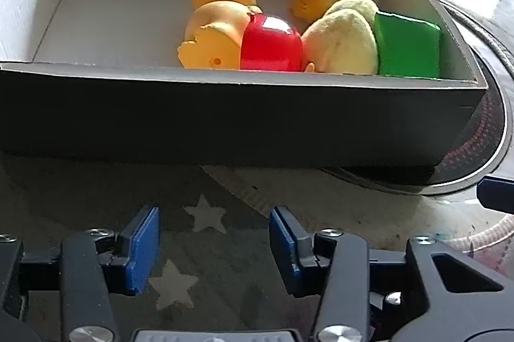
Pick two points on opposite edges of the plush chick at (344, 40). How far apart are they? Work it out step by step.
Real span: about 4.3 cm
Edge pixels: (302, 40), (375, 40)
Span in pixels = 375 - 302 = 73 px
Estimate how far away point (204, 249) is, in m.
0.203
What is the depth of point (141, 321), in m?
0.176
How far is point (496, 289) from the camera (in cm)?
6.7
